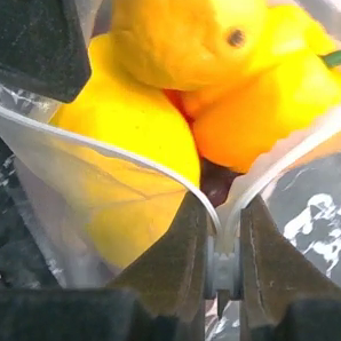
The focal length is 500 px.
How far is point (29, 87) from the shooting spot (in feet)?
0.462

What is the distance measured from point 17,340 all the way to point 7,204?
361 mm

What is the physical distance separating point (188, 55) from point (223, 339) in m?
0.275

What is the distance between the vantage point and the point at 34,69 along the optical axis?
13.7cm

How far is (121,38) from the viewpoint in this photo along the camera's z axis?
0.185 m

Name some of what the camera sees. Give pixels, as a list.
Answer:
- pale zipper [88,143]

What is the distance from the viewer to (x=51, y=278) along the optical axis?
381 millimetres

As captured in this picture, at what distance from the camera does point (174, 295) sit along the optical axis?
0.077 meters

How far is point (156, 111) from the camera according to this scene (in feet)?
0.633

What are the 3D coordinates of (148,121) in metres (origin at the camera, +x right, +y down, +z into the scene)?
(-0.008, -0.019, 0.189)

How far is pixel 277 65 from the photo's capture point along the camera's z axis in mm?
198

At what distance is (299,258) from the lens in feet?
0.304

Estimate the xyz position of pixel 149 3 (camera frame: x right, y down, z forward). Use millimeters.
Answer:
(-7, -60, 177)
